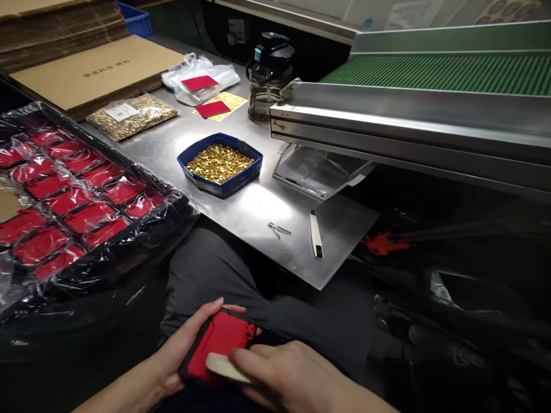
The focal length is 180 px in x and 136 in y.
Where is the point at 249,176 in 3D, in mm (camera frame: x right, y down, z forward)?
(-65, -96, 428)

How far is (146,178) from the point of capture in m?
0.333

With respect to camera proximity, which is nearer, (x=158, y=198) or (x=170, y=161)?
(x=158, y=198)

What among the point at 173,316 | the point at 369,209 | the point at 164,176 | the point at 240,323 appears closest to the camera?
the point at 240,323

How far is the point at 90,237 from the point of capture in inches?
12.14

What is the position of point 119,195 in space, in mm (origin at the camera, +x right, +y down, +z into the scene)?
(-360, -35, 356)

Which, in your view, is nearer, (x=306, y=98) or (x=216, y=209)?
(x=306, y=98)

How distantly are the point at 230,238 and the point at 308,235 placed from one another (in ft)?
0.612

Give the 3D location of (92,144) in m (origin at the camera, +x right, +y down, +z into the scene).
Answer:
(-0.421, -0.190, 0.342)

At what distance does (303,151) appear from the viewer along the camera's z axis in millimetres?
519

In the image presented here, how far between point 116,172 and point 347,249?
1.962 ft

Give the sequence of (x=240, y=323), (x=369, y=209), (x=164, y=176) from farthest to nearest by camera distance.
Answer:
(x=369, y=209), (x=164, y=176), (x=240, y=323)

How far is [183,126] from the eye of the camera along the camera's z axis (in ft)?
1.698

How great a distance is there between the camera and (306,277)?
39.0cm

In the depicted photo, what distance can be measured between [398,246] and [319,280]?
0.285m

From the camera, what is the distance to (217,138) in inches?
16.40

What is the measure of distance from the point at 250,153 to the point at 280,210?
203mm

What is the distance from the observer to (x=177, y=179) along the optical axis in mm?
428

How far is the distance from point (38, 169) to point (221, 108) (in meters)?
0.555

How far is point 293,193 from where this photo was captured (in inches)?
18.94

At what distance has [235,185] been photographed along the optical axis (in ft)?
1.340

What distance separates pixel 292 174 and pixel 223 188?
192mm
